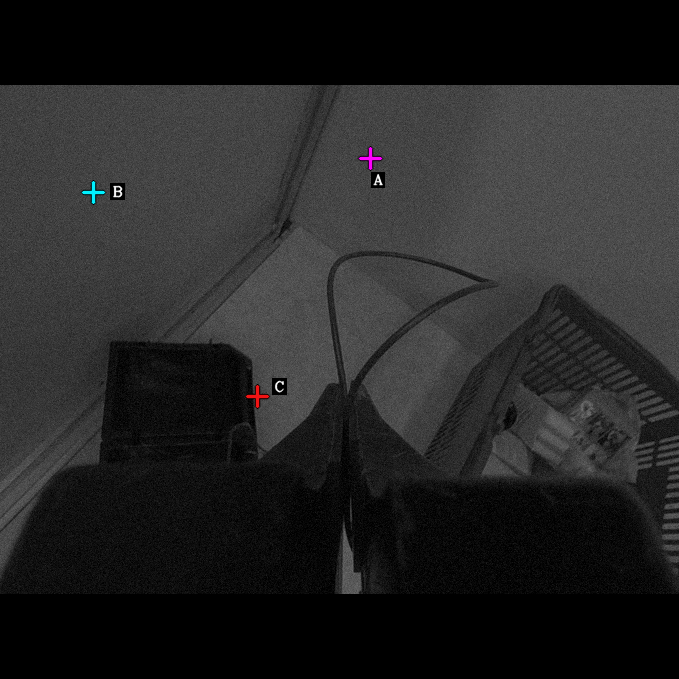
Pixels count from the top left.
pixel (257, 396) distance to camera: 617 mm
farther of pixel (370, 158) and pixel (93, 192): Pixel (370, 158)
